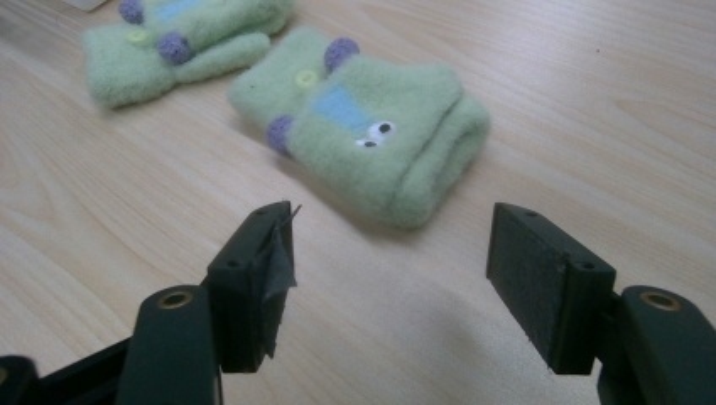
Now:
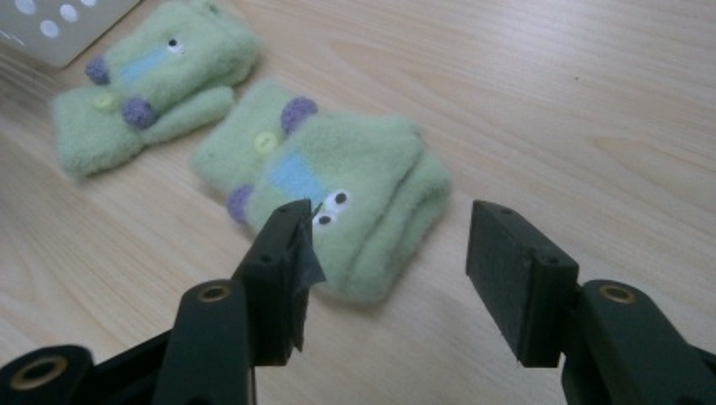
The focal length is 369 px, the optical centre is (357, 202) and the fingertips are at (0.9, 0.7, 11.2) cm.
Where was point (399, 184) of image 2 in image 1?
[444, 115]
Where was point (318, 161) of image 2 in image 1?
[361, 95]
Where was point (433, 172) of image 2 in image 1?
[474, 109]
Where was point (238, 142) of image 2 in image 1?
[279, 77]
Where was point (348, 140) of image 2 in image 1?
[392, 79]
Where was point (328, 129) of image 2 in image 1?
[372, 67]
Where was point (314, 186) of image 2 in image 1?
[359, 116]
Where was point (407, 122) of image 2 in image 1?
[447, 67]
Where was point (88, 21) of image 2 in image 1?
out of view
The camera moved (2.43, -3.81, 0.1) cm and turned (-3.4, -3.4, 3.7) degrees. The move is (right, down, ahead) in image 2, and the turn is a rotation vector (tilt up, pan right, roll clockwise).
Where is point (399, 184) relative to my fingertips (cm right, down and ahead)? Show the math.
In image 1: (444, 115)
Lens distortion: small
Corrected for the turn = (444, 115) rotated by (3.4, 3.4, -3.7) degrees = (462, 84)
Disparity in y = 84 - 184 = -100 px
Pixels from centre = 84 - 202 = -118 px
Depth = (focal length · move down - pixels from centre · move ahead) / disparity = (369 · (-3.81) - (-118) · 0.1) / (-100) = (-1405.89 - (-11.8)) / (-100) = -1394.09 / (-100) = 13.9 cm
Right of the camera = (x - centre x) · depth / focal length = (399 - 357) · 13.9 / 369 = 1.6 cm
Down from the camera = (y - centre y) · depth / focal length = (184 - 202) · 13.9 / 369 = -0.7 cm
Offset = (right, down, depth) - fingertips = (1.6, -0.7, 13.9) - (0.9, 0.7, 11.2) = (0.7, -1.4, 2.7) cm
Between the fingers? no
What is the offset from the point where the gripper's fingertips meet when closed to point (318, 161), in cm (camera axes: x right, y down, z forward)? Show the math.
In image 1: (361, 95)
Lens distortion: small
Corrected for the turn = (361, 95) rotated by (3.4, 3.4, -3.7) degrees = (375, 70)
Disparity in y = 70 - 161 = -91 px
Pixels from centre = 70 - 202 = -132 px
Depth = (focal length · move down - pixels from centre · move ahead) / disparity = (369 · (-3.81) - (-132) · 0.1) / (-91) = (-1405.89 - (-13.2)) / (-91) = -1392.69 / (-91) = 15.3 cm
Right of the camera = (x - centre x) · depth / focal length = (318 - 357) · 15.3 / 369 = -1.6 cm
Down from the camera = (y - centre y) · depth / focal length = (161 - 202) · 15.3 / 369 = -1.7 cm
Offset = (right, down, depth) - fingertips = (-1.6, -1.7, 15.3) - (0.9, 0.7, 11.2) = (-2.5, -2.4, 4.1) cm
Between the fingers? no
